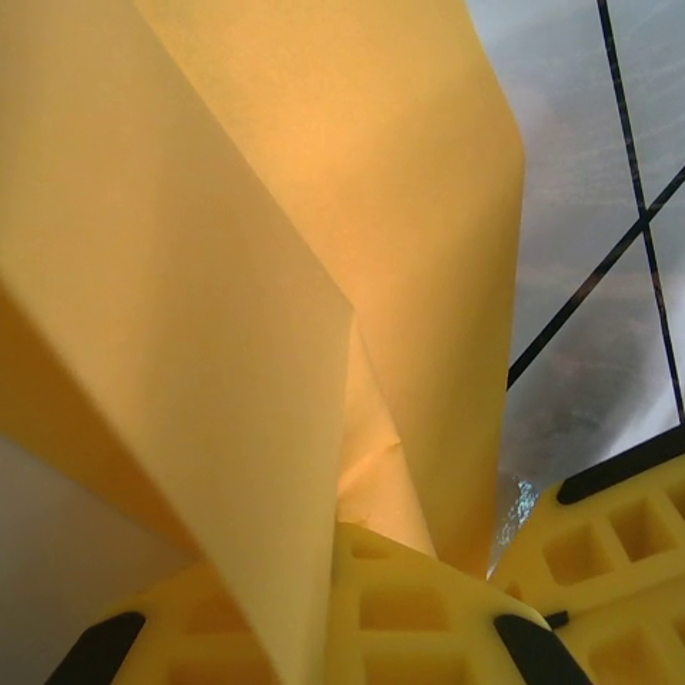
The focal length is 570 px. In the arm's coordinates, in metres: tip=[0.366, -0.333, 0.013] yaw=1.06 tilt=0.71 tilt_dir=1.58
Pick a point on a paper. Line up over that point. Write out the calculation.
Paper: at (214, 214)
Spot straight below the gripper: (307, 543)
Gap right in the image ≈ -0.019 m
Gap up in the image ≈ 0.054 m
Image right, in the arm's axes = (cos(yaw), sin(yaw)) = (cos(1.06), sin(1.06)) = (0.489, 0.872)
Image up, in the arm's axes = (-sin(yaw), cos(yaw)) = (-0.872, 0.489)
Move = gap right × image right + gap up × image up = -0.019 × (0.489, 0.872) + 0.054 × (-0.872, 0.489) = (-0.056, 0.010) m
New position = tip + move = (0.366, -0.333) + (-0.056, 0.010) = (0.310, -0.323) m
Length of the move = √((-0.056)² + 0.010²) = 0.057 m
Lined up before the move (within 0.02 m)? 0.057 ≥ 0.02, so no
